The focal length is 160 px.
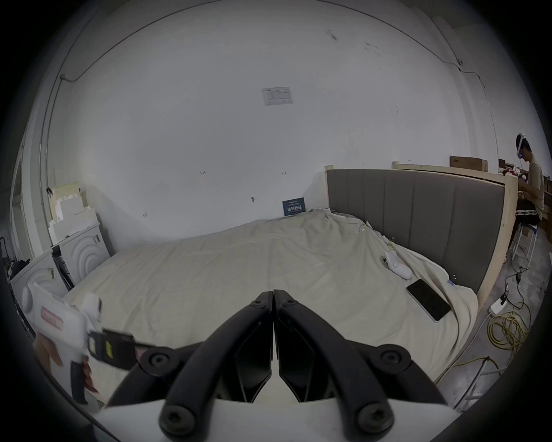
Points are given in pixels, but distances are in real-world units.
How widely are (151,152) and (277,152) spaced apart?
104.4cm

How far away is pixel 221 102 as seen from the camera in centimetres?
99.4

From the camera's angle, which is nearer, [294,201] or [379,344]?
[379,344]

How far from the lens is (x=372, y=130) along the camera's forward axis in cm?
120.7

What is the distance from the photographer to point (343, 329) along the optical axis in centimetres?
30.9

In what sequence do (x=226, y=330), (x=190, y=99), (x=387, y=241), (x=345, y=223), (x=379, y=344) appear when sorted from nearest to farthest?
(x=226, y=330)
(x=379, y=344)
(x=387, y=241)
(x=345, y=223)
(x=190, y=99)

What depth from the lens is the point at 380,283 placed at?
403mm

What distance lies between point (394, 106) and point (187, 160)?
2083 mm

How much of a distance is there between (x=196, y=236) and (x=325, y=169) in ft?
3.870

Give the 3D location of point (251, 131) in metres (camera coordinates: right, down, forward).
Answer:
(-0.186, -0.671, 1.101)

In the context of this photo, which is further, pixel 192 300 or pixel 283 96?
pixel 283 96

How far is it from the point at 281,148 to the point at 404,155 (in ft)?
4.510

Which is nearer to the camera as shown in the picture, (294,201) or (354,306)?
(354,306)

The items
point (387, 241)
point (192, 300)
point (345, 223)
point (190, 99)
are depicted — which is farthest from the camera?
point (190, 99)

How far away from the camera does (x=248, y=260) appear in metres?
0.687

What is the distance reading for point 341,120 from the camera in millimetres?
1154

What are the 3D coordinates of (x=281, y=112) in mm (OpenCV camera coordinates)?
(42, -846, 1084)

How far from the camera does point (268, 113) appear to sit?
1.075m

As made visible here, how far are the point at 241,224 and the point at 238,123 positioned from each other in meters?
0.780

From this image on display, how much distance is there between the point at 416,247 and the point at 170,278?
1002 millimetres

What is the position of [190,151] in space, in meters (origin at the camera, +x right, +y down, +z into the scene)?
(-0.660, -0.536, 1.070)

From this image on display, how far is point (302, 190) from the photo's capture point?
50.30 inches

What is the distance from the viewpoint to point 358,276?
458mm
